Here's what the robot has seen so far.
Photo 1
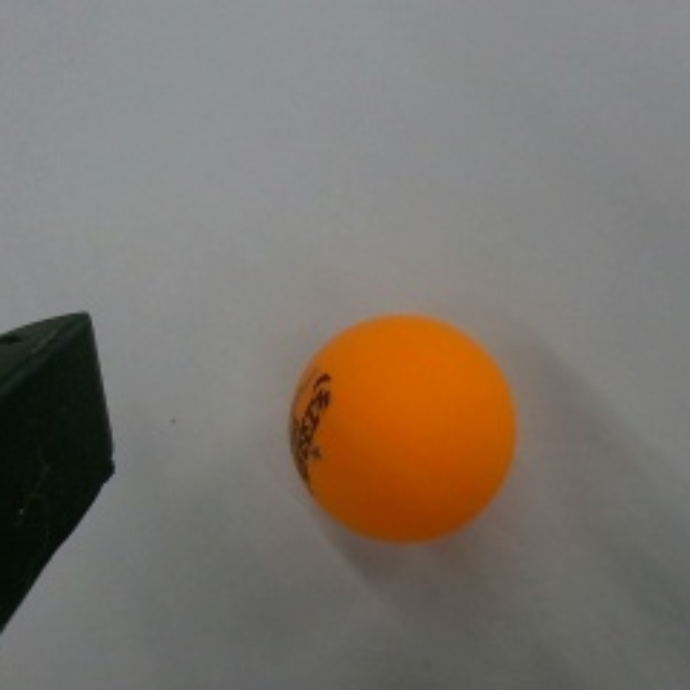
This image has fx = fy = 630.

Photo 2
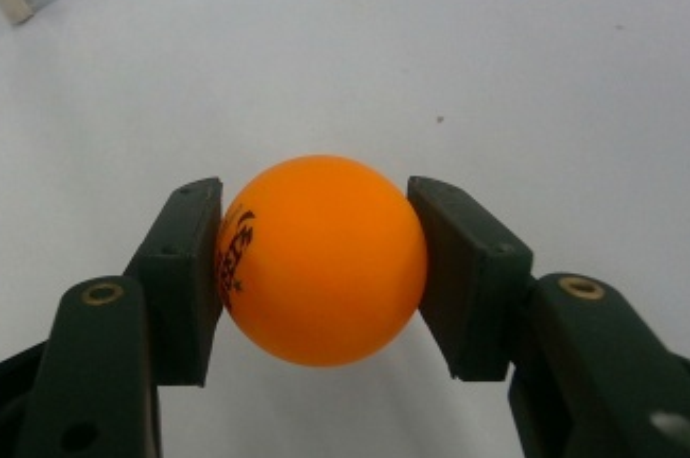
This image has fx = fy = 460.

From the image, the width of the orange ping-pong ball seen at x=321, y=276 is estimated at 4.1cm.
